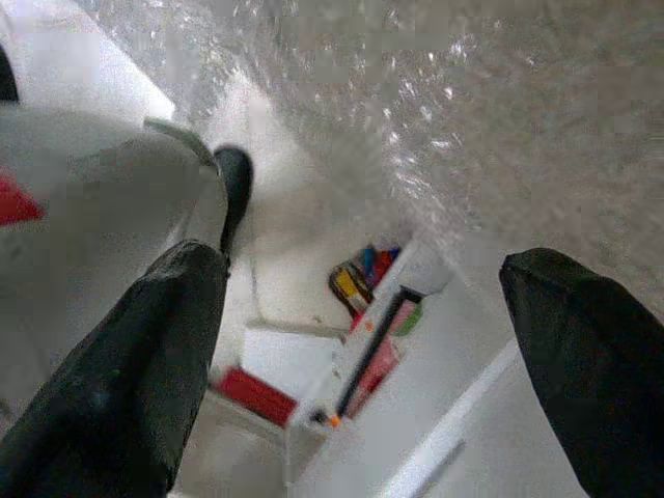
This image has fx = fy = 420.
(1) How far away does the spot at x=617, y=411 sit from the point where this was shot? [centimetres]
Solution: Somewhere near 6.6cm.
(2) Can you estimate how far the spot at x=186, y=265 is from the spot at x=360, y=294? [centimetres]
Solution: I get 58.6cm.
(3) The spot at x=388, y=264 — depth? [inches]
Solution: Close to 25.4in.
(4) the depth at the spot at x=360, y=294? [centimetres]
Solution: I'd say 65.9cm.
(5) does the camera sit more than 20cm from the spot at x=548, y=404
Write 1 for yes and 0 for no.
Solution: 0
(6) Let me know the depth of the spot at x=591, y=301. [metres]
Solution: Close to 0.073m.
